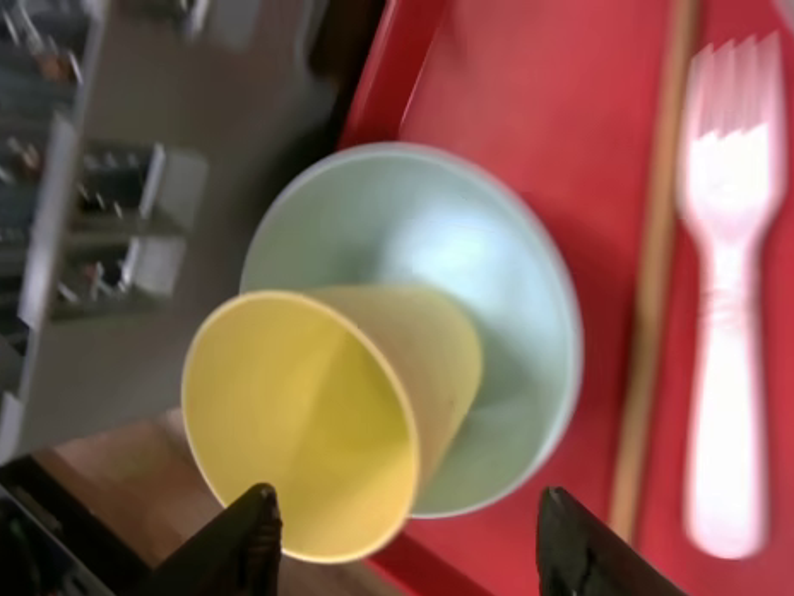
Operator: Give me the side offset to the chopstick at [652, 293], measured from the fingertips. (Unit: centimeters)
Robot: Close to 7.9 centimeters to the right.
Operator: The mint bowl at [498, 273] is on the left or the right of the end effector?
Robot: Should be right.
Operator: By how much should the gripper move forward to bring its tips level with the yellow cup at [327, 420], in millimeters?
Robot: Roughly 88 millimeters ahead of the tips.
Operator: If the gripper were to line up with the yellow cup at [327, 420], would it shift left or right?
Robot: Left, that's it.
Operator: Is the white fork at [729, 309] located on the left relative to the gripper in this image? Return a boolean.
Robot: False
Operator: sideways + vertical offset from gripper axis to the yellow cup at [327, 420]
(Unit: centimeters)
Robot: The gripper should go 2.8 centimeters to the left and 4.5 centimeters down.
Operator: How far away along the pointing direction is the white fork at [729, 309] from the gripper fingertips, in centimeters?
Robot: Still 8.1 centimeters.
